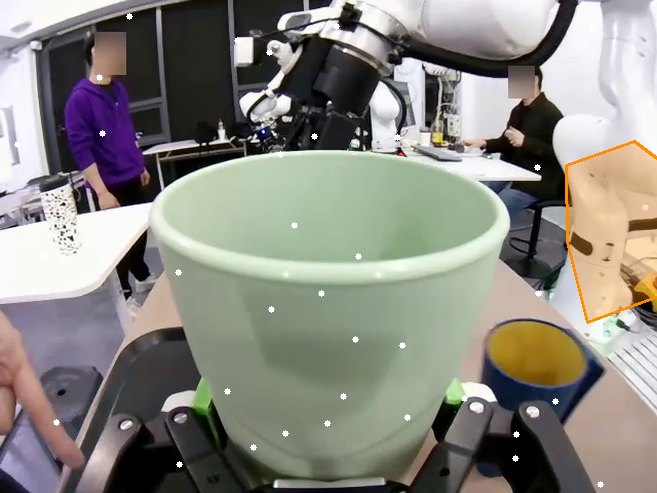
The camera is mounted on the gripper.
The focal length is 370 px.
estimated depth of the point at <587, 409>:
0.29 m
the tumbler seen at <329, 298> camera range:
0.06 m
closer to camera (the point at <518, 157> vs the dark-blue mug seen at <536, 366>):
The dark-blue mug seen at <536, 366>
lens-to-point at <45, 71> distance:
3.34 m
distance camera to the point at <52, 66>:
3.34 m
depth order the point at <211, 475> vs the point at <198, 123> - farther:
The point at <198, 123>
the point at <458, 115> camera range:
4.25 m
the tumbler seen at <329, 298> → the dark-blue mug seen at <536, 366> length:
0.27 m
